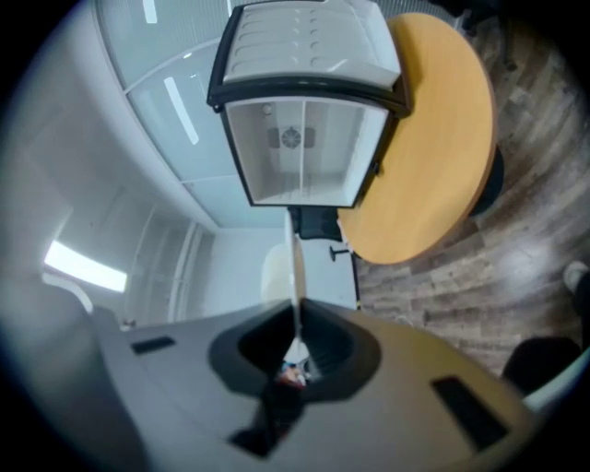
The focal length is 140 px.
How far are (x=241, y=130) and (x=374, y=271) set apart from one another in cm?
188.1

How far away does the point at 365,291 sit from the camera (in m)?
1.79

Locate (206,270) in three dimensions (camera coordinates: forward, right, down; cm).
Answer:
(204.8, -152.5, 63.4)

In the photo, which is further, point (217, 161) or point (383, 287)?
point (383, 287)

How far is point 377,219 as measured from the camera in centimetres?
42.8

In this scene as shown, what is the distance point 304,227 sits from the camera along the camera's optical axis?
1.64 m

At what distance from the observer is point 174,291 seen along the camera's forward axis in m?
1.44

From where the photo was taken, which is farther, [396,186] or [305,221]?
[305,221]

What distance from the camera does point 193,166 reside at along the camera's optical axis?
43.00 inches

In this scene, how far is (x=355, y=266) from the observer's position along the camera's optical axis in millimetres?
2146

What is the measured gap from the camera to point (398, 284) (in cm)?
112.7

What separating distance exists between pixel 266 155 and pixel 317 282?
6.195 feet

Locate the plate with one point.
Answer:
[296, 268]

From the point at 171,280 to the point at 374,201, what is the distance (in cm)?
289.3

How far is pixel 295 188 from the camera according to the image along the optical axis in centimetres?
58.1

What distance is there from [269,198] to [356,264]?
2.05 metres

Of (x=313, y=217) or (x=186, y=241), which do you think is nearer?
(x=313, y=217)

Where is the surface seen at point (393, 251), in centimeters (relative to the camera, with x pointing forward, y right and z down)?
(34.3, 26.8, 5.1)
